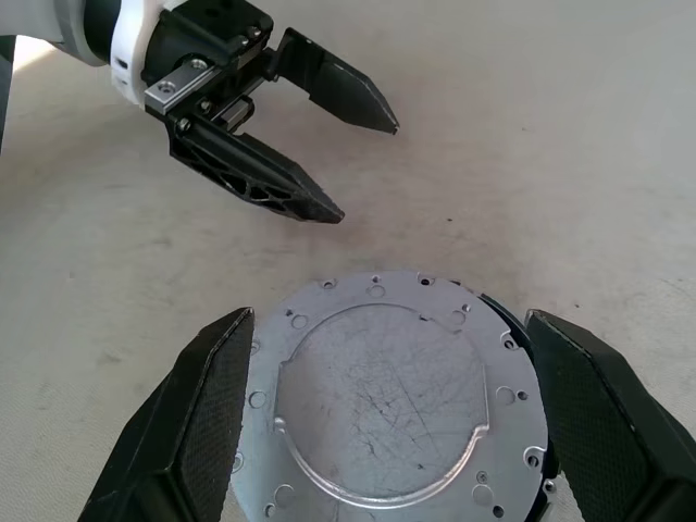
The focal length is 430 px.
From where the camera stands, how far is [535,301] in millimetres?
177

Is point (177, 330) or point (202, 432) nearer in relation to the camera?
point (202, 432)

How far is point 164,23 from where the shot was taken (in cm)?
17.4

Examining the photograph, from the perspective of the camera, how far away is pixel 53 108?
302 mm

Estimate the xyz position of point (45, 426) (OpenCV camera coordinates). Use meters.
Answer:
(-0.119, 0.067, 0.170)

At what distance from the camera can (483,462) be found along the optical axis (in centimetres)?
10.9

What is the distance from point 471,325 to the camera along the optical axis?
0.13 meters

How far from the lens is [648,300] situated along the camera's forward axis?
0.17m

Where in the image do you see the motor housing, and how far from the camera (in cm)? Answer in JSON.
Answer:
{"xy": [500, 315], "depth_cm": 13.8}

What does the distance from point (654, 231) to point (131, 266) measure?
24.8 cm

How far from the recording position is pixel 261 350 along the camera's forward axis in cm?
12.7

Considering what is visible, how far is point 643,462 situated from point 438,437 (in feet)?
0.18

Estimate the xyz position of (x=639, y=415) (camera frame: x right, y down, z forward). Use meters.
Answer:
(0.046, 0.024, 0.065)

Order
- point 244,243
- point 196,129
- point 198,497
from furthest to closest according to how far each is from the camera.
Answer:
1. point 244,243
2. point 196,129
3. point 198,497

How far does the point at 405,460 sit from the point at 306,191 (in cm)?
10.5

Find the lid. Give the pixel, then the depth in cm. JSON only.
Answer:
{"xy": [382, 401], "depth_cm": 11.9}

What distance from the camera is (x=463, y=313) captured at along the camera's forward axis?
13.5 cm

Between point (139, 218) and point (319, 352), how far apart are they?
0.511ft

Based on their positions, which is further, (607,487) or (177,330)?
(177,330)
